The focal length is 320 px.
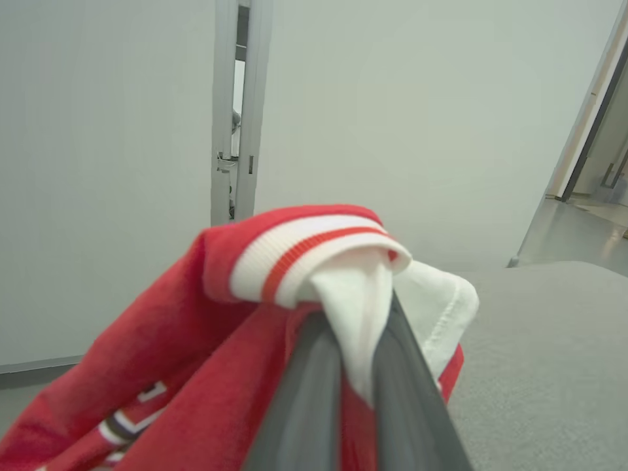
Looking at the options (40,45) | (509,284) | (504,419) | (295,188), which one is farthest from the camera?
(295,188)

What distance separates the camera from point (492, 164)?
840mm

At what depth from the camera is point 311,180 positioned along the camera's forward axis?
699 millimetres

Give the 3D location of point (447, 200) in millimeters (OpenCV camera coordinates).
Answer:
(359, -96, 840)

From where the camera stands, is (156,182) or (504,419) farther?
(156,182)

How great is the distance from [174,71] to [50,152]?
0.233 m

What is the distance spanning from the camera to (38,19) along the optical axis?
0.470 m

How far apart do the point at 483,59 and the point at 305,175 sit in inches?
18.84

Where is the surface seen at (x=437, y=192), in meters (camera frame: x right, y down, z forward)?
(0.323, -0.113, 0.820)

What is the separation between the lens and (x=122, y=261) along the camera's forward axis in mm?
642

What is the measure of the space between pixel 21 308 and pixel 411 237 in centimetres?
85.1

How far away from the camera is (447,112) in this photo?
0.728 meters

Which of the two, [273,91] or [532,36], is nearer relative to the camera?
[273,91]

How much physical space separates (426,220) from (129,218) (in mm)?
682

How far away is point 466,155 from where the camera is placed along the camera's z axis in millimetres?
799

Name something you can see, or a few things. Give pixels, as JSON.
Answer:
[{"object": "cloth", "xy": [220, 366]}]

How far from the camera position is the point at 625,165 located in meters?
3.109

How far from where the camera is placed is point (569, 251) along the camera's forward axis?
6.052 ft
